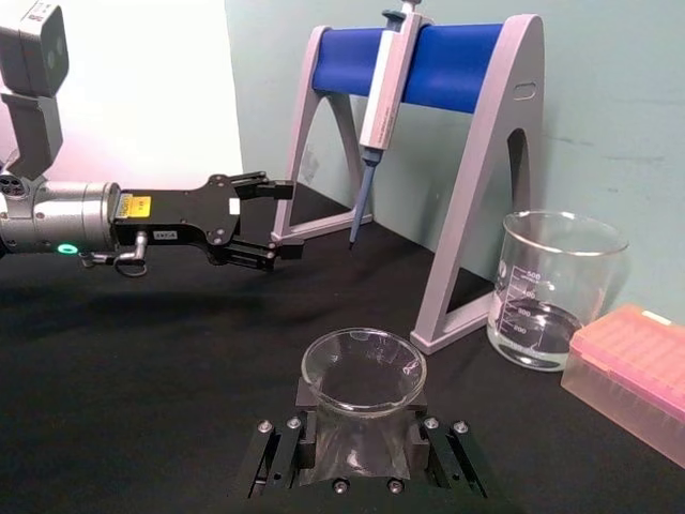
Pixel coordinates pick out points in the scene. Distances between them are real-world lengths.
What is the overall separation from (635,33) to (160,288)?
0.50 metres

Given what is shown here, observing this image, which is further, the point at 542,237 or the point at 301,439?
the point at 542,237

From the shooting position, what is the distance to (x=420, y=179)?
563 mm

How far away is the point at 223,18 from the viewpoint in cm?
93.6

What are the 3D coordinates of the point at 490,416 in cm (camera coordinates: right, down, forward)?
(11.5, 12.1, 31.9)

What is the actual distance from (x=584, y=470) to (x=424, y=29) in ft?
1.21

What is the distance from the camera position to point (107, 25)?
2.768ft

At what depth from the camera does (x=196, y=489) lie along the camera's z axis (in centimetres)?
26.3

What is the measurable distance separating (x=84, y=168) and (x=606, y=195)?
0.99m

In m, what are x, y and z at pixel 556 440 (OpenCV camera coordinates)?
(0.155, 0.131, 0.299)

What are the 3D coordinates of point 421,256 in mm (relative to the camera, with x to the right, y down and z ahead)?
(108, -1, 558)

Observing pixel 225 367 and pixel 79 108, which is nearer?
pixel 225 367

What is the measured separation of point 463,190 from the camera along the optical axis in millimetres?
339

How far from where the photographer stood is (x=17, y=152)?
0.28m

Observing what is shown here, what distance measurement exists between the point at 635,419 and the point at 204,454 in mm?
305

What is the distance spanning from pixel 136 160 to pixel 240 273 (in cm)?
63.4

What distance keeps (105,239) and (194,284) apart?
0.556 feet

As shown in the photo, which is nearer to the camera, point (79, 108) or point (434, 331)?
point (434, 331)

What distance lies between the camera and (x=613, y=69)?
33.8 centimetres

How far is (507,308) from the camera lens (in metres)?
0.36

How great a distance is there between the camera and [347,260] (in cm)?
54.5

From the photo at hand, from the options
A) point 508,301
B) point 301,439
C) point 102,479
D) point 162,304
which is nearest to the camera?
point 301,439

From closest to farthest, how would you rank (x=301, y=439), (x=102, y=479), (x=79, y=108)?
1. (x=301, y=439)
2. (x=102, y=479)
3. (x=79, y=108)
